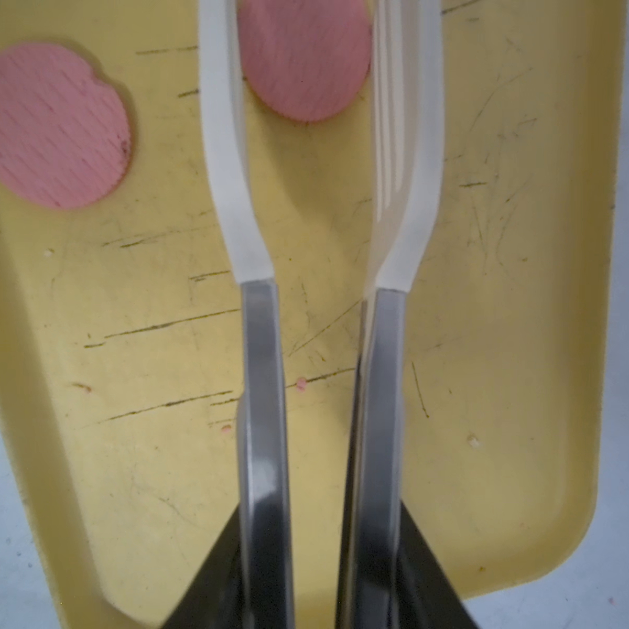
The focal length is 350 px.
Operator: Estimate the distance from the camera to the pink cookie at pixel x=49, y=119. No need to be exact.
Robot: Estimated at 11 centimetres.
Operator: Estimate the distance from the camera to the yellow tray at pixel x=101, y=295. No need to be exact.
Robot: Estimated at 12 centimetres.
Operator: Alignment to the pink cookie at pixel x=49, y=119, two components please: lateral and vertical. No need to be exact.
Robot: 8 centimetres to the left and 9 centimetres up should do it.
Operator: which direction should the robot hand go, and how much, to face the yellow tray straight on
No need to be exact.
Robot: Shift 7 centimetres to the left and 4 centimetres up.
